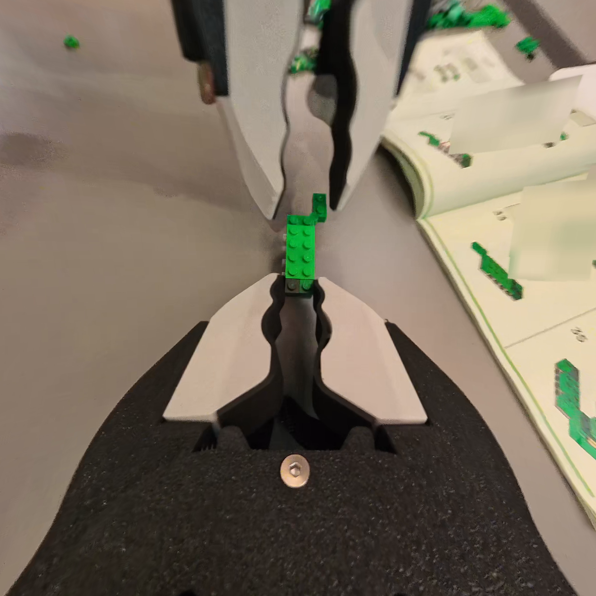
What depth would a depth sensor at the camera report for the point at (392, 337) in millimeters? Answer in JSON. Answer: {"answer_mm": 87}
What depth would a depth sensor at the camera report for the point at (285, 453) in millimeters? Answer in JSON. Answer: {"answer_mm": 52}
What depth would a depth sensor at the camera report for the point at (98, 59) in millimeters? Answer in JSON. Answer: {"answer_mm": 210}
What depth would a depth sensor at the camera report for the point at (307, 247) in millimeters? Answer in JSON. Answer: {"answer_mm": 139}
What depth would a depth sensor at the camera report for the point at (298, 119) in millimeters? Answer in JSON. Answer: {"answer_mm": 207}
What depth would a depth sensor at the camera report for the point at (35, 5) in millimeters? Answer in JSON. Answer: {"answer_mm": 226}
